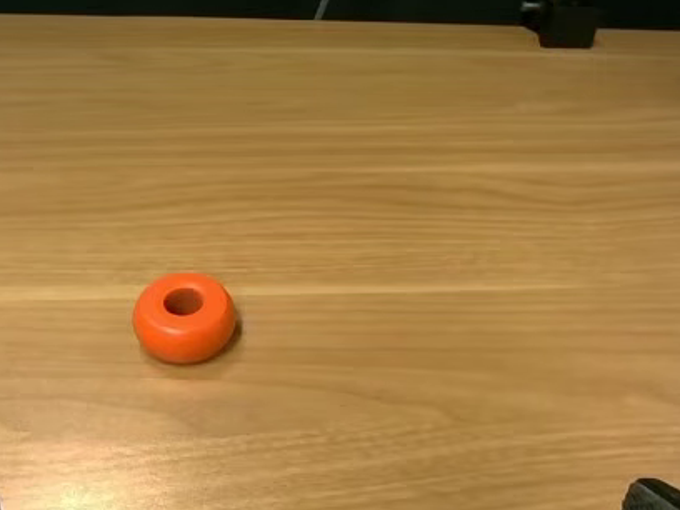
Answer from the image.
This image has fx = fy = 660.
I want to know how far the point at (345, 60) is from the camera. Answer in cm.
Answer: ~52.4 centimeters
Who's farther from the camera here, the point at (647, 50) or the point at (185, 297)?
Answer: the point at (647, 50)
From the point at (345, 60), how far is the point at (19, 469)? Answer in cm.
Answer: ~39.6 centimeters
From where this photo was taken, how far away is the point at (255, 504)? Answer in cm.
Answer: ~22.3 centimeters
Please determine how far apart the point at (677, 297) and the point at (187, 122) are. Answer in cm.
Answer: ~30.5 centimeters
